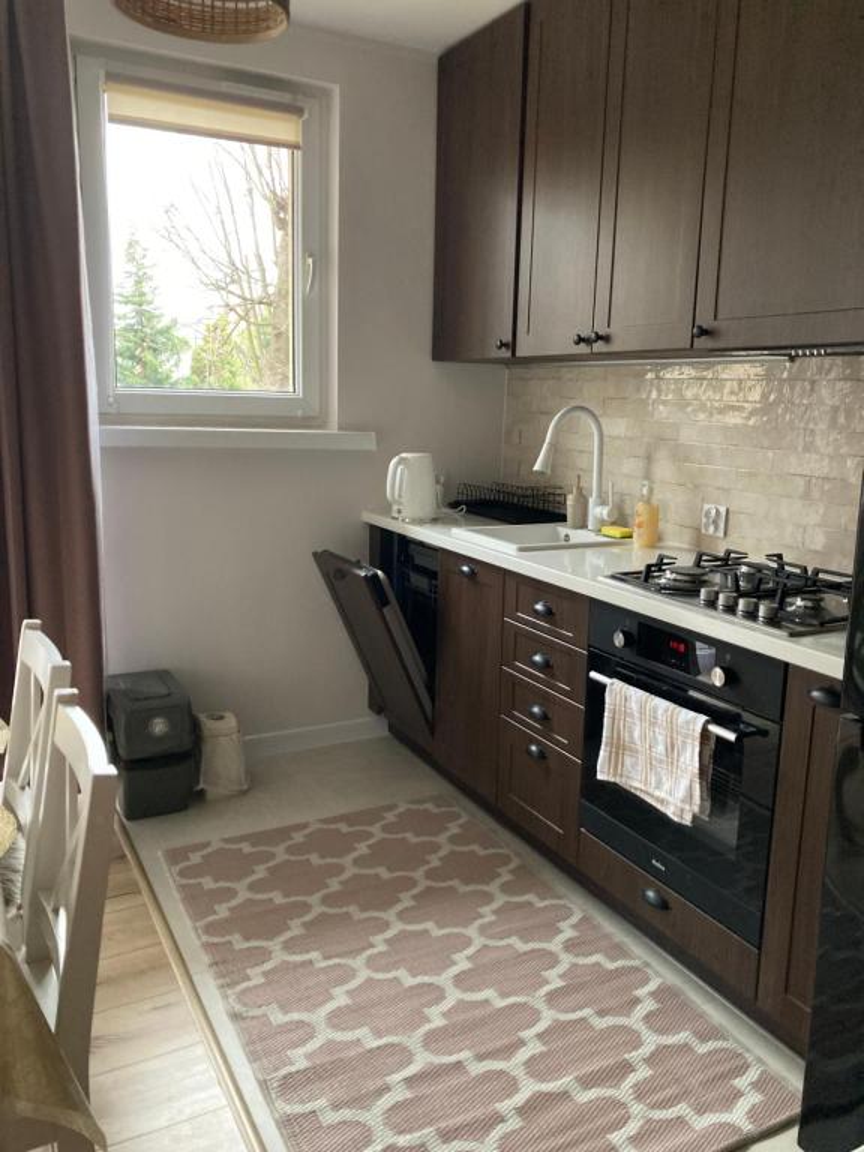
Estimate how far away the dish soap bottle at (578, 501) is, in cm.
305.7
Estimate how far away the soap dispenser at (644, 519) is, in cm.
271.1
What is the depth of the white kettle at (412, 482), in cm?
312.5
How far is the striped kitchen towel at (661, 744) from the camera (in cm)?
203.9
